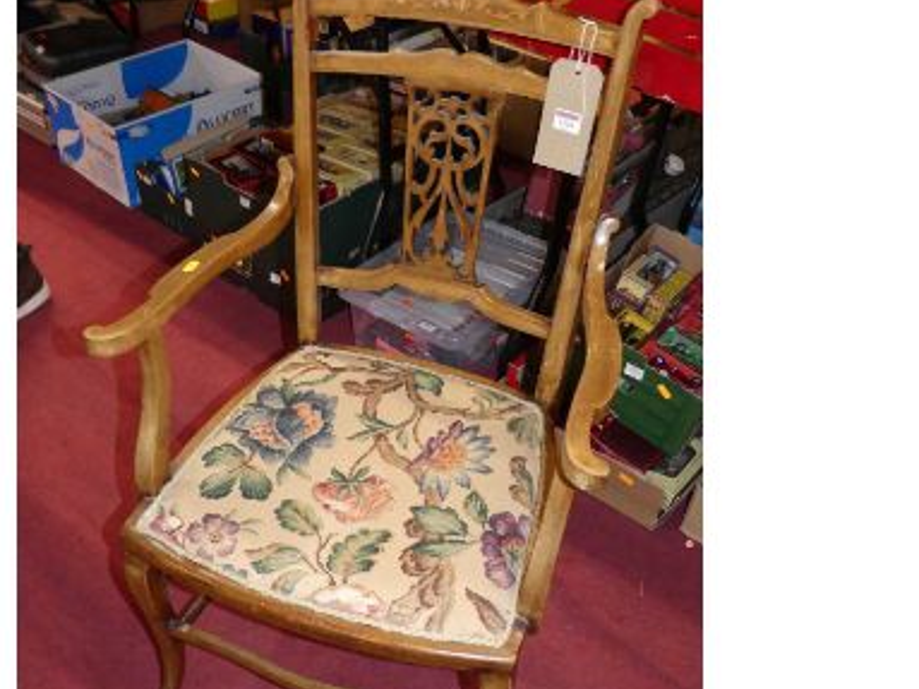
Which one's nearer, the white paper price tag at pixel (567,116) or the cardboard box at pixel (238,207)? The white paper price tag
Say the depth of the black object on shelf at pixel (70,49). 9ft
